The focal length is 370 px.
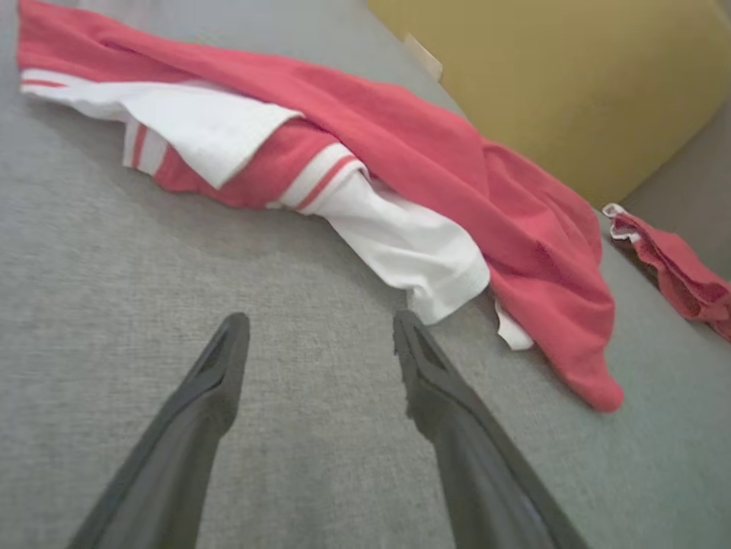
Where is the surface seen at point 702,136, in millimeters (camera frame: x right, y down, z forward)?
(636, -260, 762)

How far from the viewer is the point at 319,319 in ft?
0.52

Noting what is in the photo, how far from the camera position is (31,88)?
154 mm

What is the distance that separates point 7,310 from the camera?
0.331 ft

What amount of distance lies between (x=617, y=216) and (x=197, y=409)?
505 mm

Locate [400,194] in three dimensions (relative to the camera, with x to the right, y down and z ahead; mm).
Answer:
(17, -40, 195)

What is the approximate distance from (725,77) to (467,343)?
785mm

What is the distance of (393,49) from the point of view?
80.4 centimetres

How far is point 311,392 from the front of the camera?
0.446 ft

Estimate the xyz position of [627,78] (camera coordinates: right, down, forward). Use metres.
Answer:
(0.396, -0.298, 0.610)

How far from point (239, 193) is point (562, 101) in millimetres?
670

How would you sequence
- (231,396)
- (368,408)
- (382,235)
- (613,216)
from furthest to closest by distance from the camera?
(613,216)
(382,235)
(368,408)
(231,396)

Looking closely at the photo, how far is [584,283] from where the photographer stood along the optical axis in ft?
0.69

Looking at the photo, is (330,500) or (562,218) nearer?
(330,500)

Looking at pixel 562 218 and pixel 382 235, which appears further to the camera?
pixel 562 218

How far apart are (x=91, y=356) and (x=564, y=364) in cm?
21.4

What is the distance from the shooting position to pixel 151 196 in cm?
15.9

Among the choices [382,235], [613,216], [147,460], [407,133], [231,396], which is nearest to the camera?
[147,460]

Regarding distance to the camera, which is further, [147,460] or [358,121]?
[358,121]

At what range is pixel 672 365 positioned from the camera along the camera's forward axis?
0.31m

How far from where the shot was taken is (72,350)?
0.10 metres

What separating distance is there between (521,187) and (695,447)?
0.21m

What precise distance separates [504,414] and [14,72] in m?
0.31
